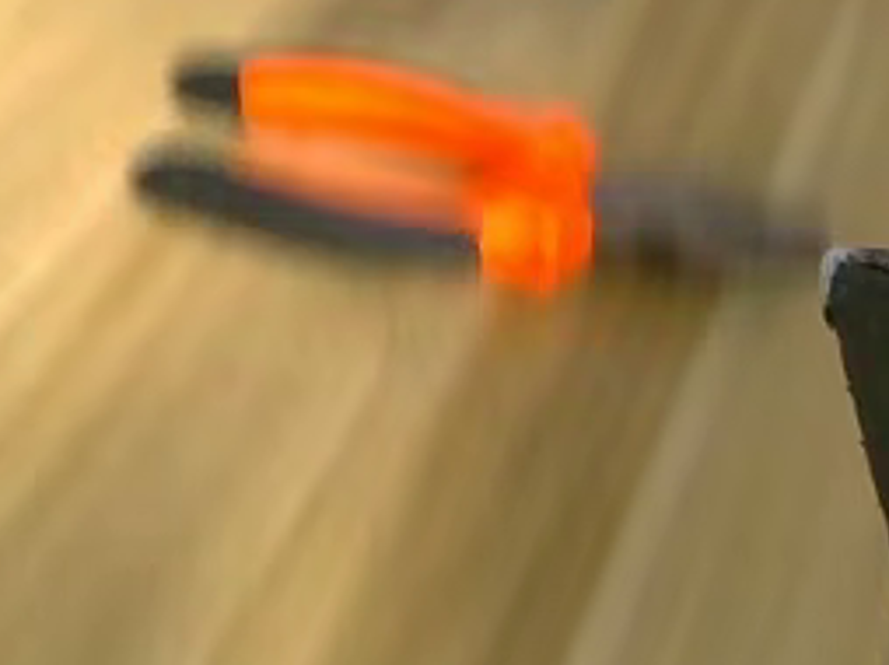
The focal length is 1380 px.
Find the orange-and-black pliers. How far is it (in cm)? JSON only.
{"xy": [355, 155], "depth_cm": 33.8}
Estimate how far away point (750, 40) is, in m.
0.38
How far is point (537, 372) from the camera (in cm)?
29.5
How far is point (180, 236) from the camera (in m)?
0.32
